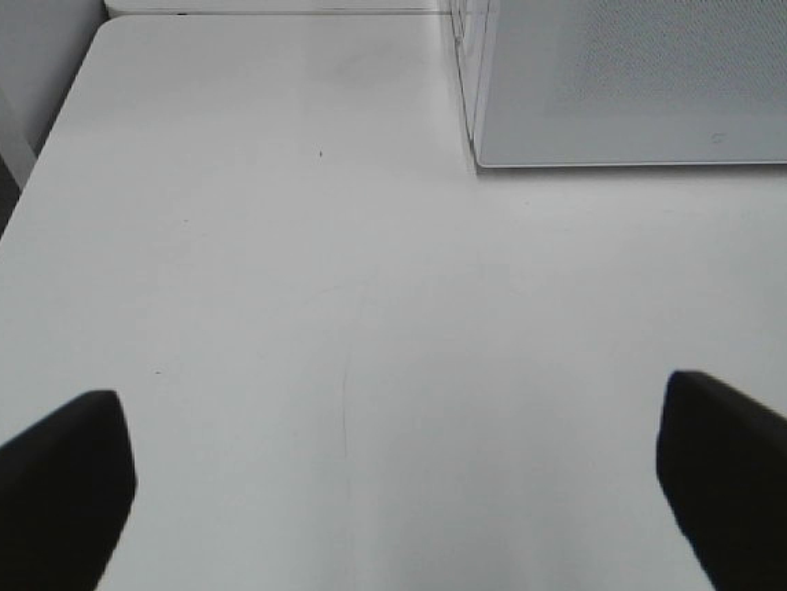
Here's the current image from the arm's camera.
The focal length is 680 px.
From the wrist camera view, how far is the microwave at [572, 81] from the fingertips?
16.1 inches.
